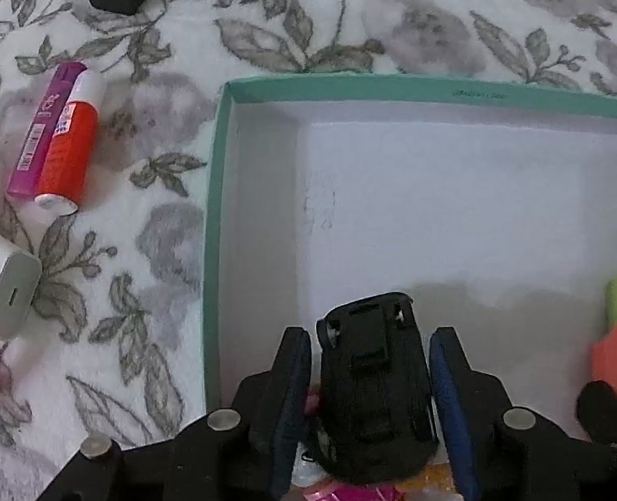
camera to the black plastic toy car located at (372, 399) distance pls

4.4in or so.

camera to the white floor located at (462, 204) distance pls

7.3in or so.

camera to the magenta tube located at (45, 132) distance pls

7.5in or so.

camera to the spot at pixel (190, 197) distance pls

7.5in or so.

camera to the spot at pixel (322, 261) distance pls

7.0in or so.

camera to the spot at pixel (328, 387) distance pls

4.7in or so.

